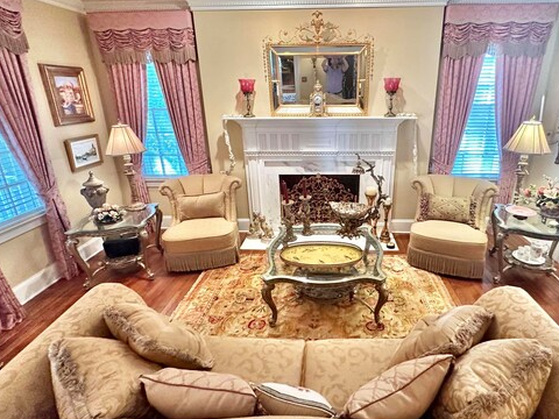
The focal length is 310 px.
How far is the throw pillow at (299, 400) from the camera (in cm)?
115.6
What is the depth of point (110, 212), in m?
2.977
